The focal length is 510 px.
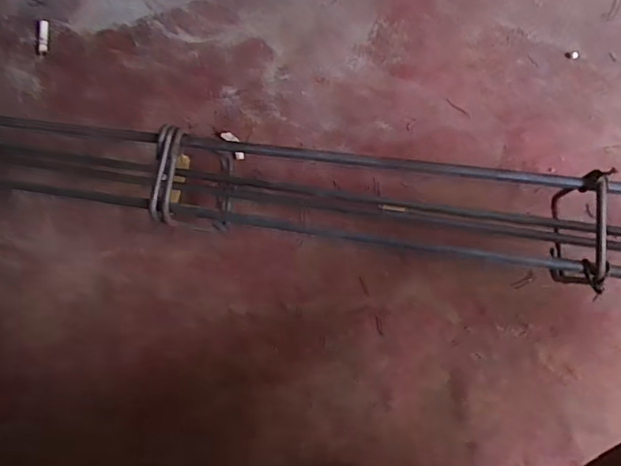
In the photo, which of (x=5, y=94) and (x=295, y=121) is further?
(x=5, y=94)

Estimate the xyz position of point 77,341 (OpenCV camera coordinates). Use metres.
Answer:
(-0.233, 0.108, 0.510)

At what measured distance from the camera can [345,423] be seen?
1.527 ft

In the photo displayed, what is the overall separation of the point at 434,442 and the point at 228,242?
26.3 centimetres

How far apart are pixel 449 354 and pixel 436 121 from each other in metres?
0.215

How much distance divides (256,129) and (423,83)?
16.6cm

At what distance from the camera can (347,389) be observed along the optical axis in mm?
467

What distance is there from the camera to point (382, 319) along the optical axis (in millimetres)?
470

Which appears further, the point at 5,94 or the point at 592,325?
the point at 5,94

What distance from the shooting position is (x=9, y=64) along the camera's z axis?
56.4 cm

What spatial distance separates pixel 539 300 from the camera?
448mm

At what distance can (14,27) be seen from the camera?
569 millimetres

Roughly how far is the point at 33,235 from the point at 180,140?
0.296m

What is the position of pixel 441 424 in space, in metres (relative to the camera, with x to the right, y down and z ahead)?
(0.116, 0.170, 0.454)

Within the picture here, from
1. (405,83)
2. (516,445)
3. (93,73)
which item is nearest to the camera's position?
(516,445)

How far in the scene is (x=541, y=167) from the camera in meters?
0.455

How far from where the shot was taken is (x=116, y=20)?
0.545 metres

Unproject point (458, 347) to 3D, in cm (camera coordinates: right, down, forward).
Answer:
(13.2, 10.2, 45.5)

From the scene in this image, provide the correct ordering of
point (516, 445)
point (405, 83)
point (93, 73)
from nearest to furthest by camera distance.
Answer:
1. point (516, 445)
2. point (405, 83)
3. point (93, 73)

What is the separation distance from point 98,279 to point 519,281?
0.409m

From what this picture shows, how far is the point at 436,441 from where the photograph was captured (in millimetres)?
453

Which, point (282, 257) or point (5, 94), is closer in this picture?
point (282, 257)

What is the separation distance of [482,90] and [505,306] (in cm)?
20.0
